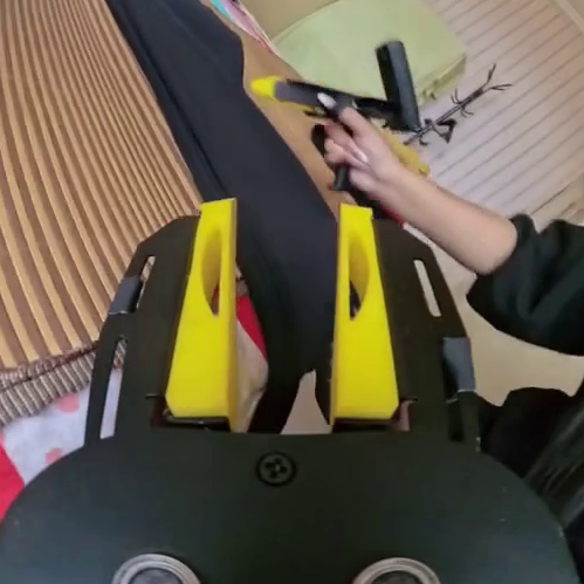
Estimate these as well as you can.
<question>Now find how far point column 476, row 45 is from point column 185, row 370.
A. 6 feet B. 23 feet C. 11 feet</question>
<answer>C</answer>
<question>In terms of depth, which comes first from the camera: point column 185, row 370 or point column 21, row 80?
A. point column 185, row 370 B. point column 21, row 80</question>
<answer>A</answer>
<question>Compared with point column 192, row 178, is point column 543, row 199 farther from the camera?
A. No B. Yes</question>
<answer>B</answer>
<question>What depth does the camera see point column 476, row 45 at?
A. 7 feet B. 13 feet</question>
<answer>A</answer>
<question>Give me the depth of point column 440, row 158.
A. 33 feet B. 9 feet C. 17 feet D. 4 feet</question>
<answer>B</answer>
